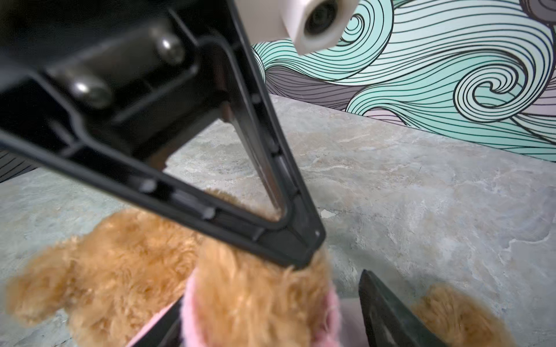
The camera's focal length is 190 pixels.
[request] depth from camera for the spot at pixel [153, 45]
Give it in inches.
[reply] 2.0 inches
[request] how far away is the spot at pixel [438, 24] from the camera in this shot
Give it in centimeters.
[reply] 37.5 centimeters
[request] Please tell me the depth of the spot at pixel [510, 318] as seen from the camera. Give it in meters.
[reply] 0.179 meters
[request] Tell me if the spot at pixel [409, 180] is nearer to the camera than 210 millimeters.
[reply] no
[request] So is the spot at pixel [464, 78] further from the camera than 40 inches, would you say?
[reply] no
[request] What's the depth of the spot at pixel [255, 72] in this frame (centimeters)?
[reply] 5.9 centimeters
